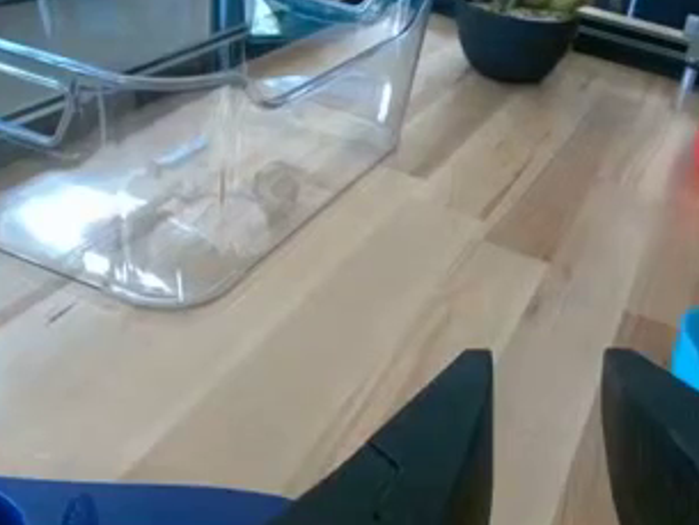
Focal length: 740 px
Question: Is the point at 525,19 or is the point at 677,367 the farther one from the camera?
Answer: The point at 525,19

Question: I need to know if the point at 63,340 is closer than 64 centimetres to the camera.
Answer: Yep

Question: Please tell me the depth of the point at 283,443 as seen from the camera.
Answer: 27.4 centimetres

Question: How far away does the point at 221,413 sit from the point where this was shot?
Answer: 28.4 centimetres

Question: What depth would a depth sensor at the camera report for the point at 564,285?
Answer: 36.4 centimetres

Question: the depth at the point at 388,230?
Answer: 39.5 centimetres

Question: What's the distance between the point at 388,230 and the point at 677,367?
Answer: 16.8 centimetres

